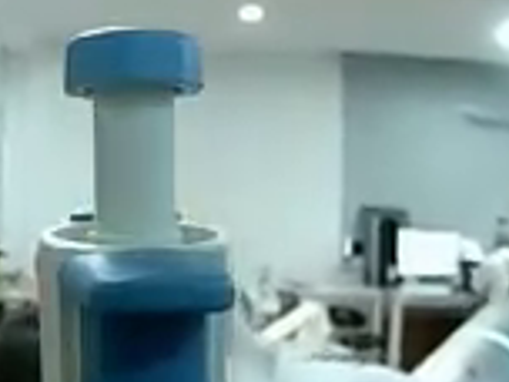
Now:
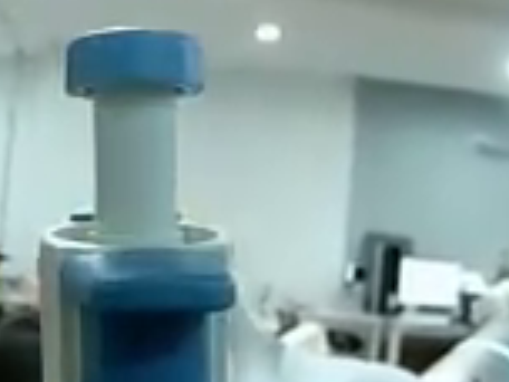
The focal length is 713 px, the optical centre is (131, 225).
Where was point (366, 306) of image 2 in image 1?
[366, 280]
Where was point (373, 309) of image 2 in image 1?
[373, 283]
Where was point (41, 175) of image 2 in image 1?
[34, 170]
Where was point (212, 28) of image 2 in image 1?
[198, 16]
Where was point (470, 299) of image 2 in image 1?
[470, 267]
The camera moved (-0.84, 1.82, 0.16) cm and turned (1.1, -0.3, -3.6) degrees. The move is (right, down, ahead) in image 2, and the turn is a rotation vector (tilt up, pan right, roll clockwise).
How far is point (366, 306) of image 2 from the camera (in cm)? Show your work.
In image 1: (366, 280)
Lens distortion: too large to triangulate
Estimated depth ≈ 517.4 cm
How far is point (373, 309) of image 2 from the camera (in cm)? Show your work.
In image 1: (373, 283)
Lens distortion: too large to triangulate
Estimated depth ≈ 507.1 cm
